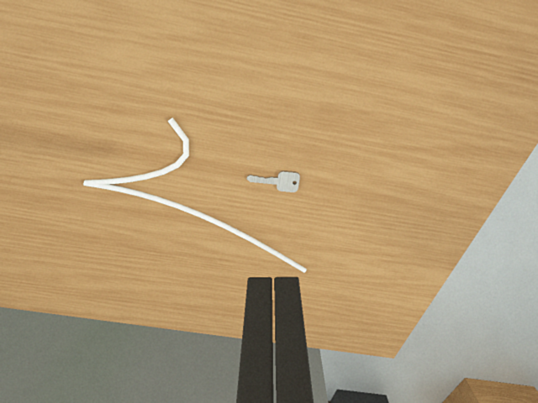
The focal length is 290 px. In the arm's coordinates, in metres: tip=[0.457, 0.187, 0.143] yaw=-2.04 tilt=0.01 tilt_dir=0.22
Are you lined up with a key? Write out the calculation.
Key: pixel (279, 180)
Going straight down, the gripper lands at: (272, 172)
Gap right in the picture ≈ 0.006 m
Gap up in the picture ≈ -0.007 m
Picture right, in the arm's axes = (cos(yaw), sin(yaw)) = (cos(-2.04), sin(-2.04)) = (-0.452, -0.892)
Picture up, in the arm's axes = (-sin(yaw), cos(yaw)) = (0.892, -0.452)
Move = gap right × picture right + gap up × picture up = 0.006 × (-0.452, -0.892) + (-0.007) × (0.892, -0.452) = (-0.009, -0.002) m
Goal = tip + move = (0.457, 0.187) + (-0.009, -0.002) = (0.448, 0.185) m
Distance to move = √((-0.009)² + (-0.002)²) = 0.009 m
Lined up (within 0.02 m)? 0.009 < 0.02, so yes
